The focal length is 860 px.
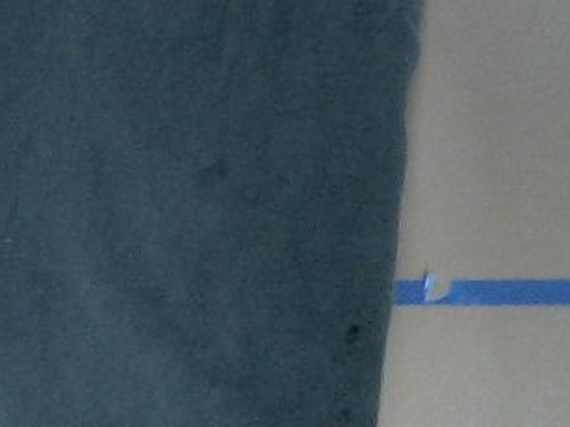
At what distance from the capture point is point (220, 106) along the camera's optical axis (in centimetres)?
33.1

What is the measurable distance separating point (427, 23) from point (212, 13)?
0.284ft

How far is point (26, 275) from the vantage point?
1.120ft

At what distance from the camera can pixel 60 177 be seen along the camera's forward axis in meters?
0.345

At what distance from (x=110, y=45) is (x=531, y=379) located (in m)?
0.211

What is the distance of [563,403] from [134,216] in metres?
0.175

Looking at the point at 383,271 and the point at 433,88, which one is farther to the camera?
the point at 433,88

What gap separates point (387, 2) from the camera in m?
0.326

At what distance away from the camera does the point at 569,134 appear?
32.5 centimetres

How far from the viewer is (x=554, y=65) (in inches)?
12.83

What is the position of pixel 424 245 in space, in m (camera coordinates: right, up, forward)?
(0.054, -0.012, 0.337)

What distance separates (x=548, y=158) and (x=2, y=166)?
8.61 inches

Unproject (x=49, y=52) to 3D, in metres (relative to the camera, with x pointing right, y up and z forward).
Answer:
(-0.099, 0.068, 0.358)

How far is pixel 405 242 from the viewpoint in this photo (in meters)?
0.339

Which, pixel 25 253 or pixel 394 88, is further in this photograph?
pixel 25 253

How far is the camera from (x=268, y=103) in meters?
0.328

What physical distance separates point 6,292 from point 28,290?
0.033 feet

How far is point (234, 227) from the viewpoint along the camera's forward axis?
322 mm

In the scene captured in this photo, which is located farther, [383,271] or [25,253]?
[25,253]

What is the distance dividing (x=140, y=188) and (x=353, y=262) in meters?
0.088

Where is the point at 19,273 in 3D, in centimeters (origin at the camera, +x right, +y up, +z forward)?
(-10.4, -2.3, 34.3)
